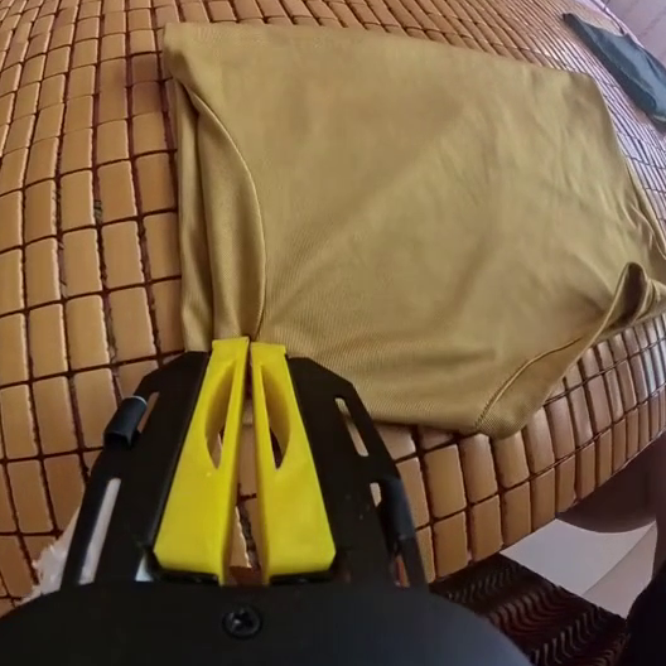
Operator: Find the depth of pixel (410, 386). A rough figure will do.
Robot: About 21 cm.
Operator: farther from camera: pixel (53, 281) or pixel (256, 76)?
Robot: Pixel (256, 76).
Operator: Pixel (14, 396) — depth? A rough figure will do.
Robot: About 15 cm.
